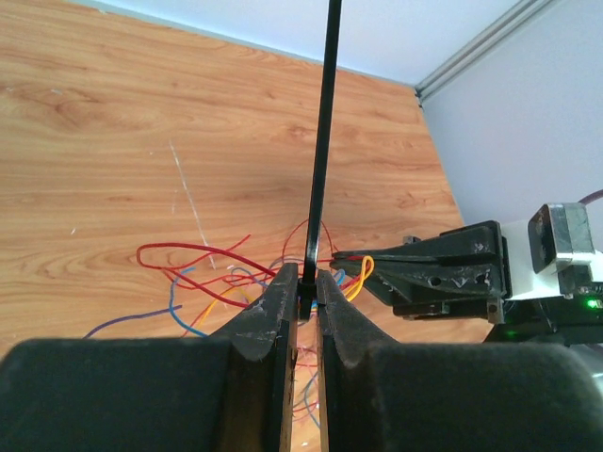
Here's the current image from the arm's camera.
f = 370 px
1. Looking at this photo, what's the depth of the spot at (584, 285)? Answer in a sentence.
It's roughly 23.2 centimeters from the lens.
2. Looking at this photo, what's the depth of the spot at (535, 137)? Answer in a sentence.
It's roughly 70.4 centimeters from the lens.
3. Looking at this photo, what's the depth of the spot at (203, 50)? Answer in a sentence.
It's roughly 53.1 centimeters from the lens.
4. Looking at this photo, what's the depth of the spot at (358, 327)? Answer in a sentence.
It's roughly 8.6 centimeters from the lens.
